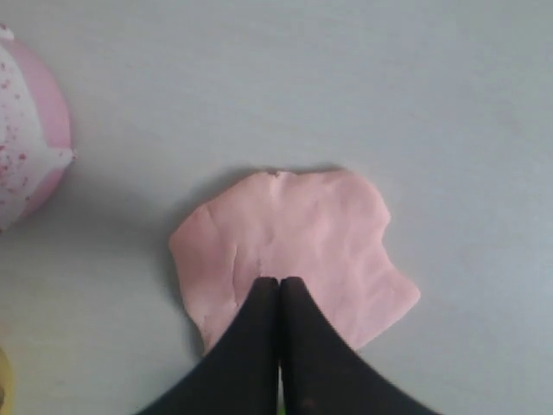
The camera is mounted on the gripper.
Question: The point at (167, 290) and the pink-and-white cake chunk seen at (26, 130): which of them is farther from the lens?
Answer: The point at (167, 290)

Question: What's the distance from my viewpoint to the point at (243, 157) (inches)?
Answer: Around 5.7 inches

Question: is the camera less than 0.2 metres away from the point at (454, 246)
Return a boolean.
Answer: True

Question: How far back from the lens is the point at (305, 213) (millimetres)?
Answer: Around 140 millimetres

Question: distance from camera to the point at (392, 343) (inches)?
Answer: Around 6.1 inches

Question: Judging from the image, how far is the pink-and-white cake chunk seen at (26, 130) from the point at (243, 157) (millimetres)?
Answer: Around 63 millimetres

